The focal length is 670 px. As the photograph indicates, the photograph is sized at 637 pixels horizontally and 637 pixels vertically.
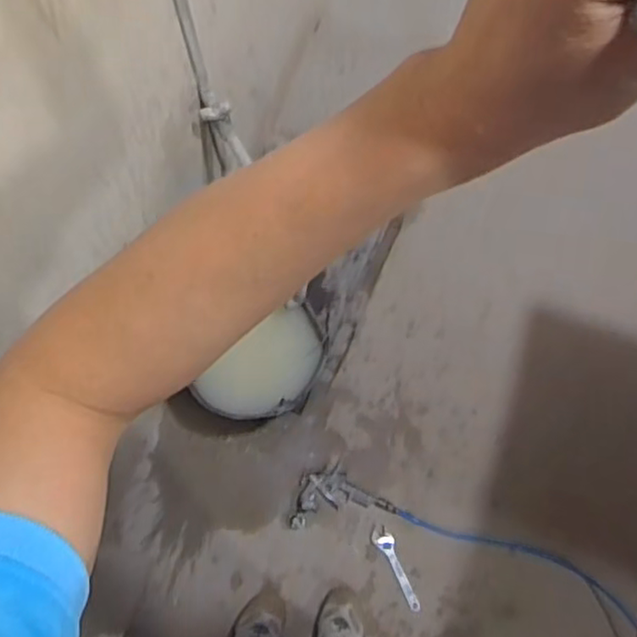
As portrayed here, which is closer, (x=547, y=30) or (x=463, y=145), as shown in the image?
(x=547, y=30)

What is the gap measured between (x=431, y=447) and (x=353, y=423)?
0.640ft

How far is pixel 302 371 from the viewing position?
4.634ft

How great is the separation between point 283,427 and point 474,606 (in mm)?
586

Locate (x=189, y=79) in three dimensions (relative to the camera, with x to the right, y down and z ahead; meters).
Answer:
(-0.235, -0.436, 1.217)

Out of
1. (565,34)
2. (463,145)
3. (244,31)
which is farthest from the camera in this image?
(244,31)

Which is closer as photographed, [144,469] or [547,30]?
[547,30]

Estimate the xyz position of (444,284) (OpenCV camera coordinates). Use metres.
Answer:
(0.324, -0.088, 1.719)

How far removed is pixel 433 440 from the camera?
1.604m

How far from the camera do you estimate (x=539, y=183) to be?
1.623 metres

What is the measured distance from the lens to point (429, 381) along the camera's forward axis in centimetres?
171.1

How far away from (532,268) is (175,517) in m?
1.062

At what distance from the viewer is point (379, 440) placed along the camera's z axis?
1619 millimetres

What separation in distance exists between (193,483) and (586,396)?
0.987 meters

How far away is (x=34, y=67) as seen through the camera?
803 millimetres

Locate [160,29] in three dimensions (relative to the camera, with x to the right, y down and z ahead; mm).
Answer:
(-254, -465, 1073)

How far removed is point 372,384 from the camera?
165.2 centimetres

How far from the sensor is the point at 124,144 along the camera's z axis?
41.55 inches

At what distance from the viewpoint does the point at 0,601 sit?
0.246m

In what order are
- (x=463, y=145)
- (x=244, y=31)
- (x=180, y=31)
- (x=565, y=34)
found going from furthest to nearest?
(x=244, y=31) → (x=180, y=31) → (x=463, y=145) → (x=565, y=34)

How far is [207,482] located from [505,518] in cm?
79.6

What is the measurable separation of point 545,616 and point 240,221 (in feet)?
4.803
